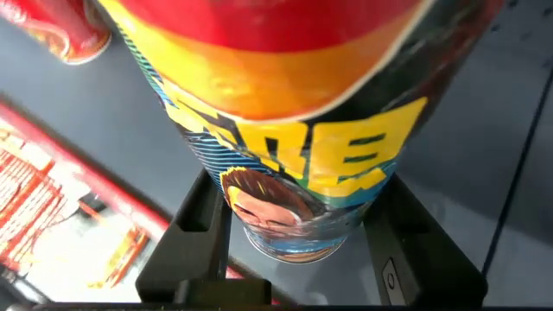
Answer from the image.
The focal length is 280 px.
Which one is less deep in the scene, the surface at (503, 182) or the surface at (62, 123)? the surface at (503, 182)
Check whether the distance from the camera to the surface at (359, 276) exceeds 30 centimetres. no
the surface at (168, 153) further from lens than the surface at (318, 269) yes
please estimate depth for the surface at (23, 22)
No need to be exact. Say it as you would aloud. twenty-five centimetres
